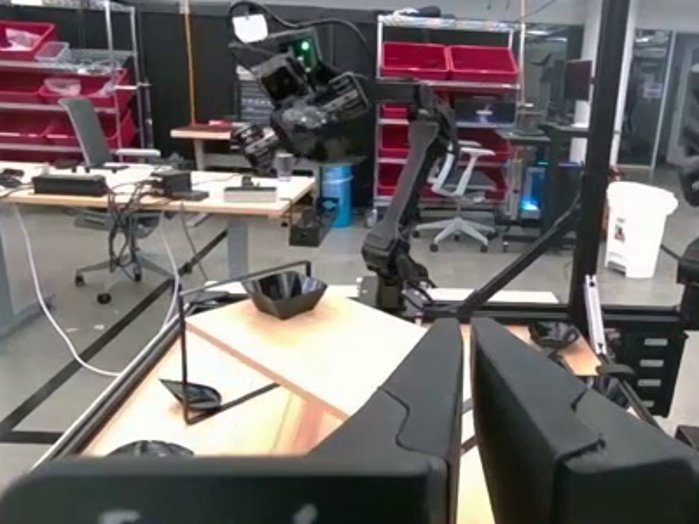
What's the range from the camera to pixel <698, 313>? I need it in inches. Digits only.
40.1
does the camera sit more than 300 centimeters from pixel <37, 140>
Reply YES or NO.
YES
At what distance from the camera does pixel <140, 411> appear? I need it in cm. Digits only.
78.7
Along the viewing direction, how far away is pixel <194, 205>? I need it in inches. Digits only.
86.0
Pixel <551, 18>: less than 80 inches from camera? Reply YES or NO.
NO
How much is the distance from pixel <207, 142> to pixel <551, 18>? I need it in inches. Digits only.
117.1
